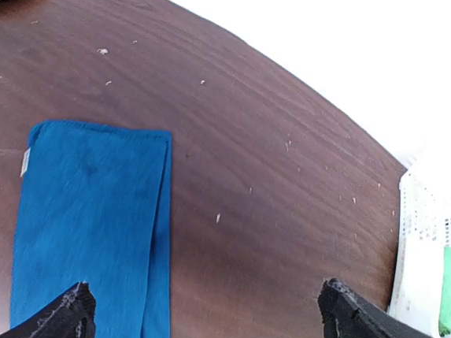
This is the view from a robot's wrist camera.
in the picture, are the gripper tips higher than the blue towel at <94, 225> no
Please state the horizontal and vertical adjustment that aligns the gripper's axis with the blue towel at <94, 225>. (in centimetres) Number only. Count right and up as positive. (-10.2, -6.0)
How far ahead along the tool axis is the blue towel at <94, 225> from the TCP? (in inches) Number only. 4.6
